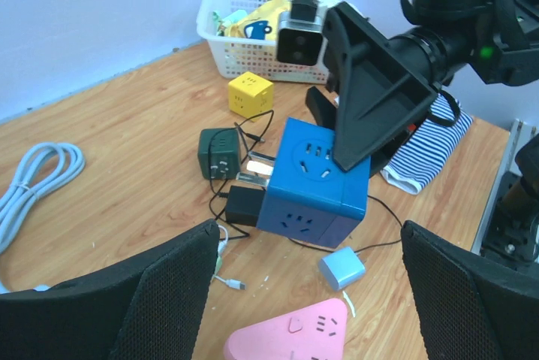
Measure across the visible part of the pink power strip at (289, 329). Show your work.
True size: about 11.3 cm
Edge pixels: (239, 329), (345, 329)
Size in pixels = 345 - 239 = 106 px
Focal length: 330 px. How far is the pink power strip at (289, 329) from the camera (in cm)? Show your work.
Depth = focal length * true size / size in pixels = 330 * 11.3 / 106 = 35.2 cm
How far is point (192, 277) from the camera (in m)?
0.116
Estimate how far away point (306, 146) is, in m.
0.195
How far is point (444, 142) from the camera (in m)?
0.601
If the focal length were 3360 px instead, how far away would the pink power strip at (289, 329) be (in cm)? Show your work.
Depth = focal length * true size / size in pixels = 3360 * 11.3 / 106 = 358.2 cm
